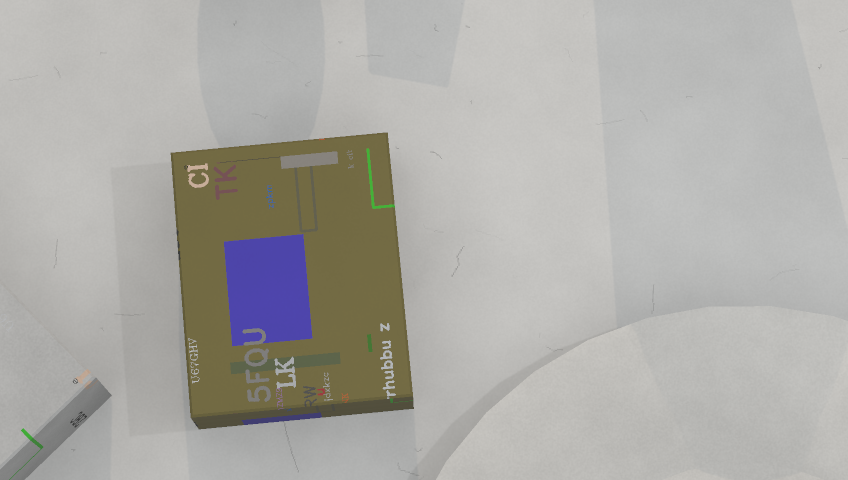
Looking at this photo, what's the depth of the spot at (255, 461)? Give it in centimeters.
roughly 77.8 cm
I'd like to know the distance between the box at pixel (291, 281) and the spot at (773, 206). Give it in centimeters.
roughly 16.6 cm
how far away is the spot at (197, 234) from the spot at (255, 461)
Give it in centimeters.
roughly 7.8 cm
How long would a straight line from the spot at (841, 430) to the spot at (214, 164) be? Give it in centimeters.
roughly 22.2 cm
